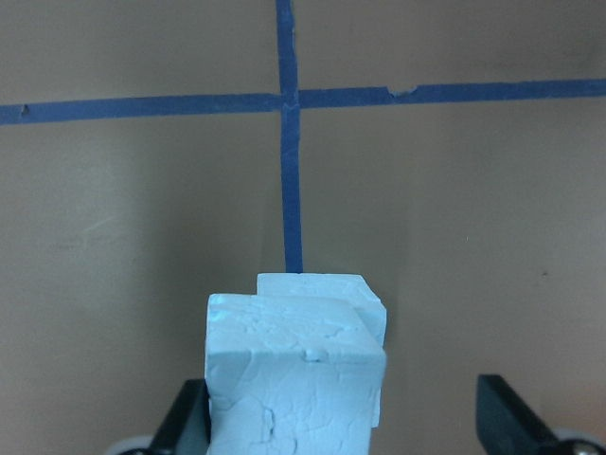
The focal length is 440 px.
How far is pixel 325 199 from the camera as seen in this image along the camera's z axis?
0.815 feet

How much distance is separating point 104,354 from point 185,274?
6.8cm

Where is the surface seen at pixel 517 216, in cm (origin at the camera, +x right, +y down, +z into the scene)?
(12.5, -0.7, 25.8)

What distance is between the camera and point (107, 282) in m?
0.25

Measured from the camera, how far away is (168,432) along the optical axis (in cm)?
11.4

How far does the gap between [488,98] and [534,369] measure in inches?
6.75

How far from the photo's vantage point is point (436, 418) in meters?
0.28

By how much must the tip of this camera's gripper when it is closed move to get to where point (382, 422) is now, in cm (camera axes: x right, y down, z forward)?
(3.6, 6.5, 11.8)

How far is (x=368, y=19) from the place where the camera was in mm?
231

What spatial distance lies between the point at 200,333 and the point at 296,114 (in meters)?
0.14

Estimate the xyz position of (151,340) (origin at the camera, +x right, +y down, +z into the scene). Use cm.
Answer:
(-9.1, 6.5, 25.8)

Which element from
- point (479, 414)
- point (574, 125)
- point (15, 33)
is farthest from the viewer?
point (574, 125)

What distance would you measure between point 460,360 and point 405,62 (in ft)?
0.59

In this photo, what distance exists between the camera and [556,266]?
10.48 inches

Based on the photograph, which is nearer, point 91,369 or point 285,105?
point 285,105

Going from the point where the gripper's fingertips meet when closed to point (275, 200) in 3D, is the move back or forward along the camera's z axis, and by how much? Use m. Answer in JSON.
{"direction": "forward", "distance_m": 0.086}

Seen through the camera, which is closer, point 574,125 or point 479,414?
point 479,414

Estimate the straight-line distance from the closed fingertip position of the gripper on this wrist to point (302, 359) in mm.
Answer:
23

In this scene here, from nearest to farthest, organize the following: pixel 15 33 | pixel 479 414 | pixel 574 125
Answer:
pixel 479 414
pixel 15 33
pixel 574 125

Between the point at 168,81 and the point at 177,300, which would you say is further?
the point at 177,300

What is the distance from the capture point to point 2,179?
0.770 feet

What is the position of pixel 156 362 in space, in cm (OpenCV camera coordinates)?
(-8.8, 7.9, 26.1)

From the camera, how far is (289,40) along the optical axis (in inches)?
9.09

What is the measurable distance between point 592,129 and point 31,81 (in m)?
0.31

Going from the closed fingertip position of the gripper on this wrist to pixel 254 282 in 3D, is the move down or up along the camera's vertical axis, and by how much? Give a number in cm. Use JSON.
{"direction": "up", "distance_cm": 2.6}

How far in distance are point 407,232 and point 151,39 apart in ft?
0.57

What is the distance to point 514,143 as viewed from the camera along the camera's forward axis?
9.83 inches
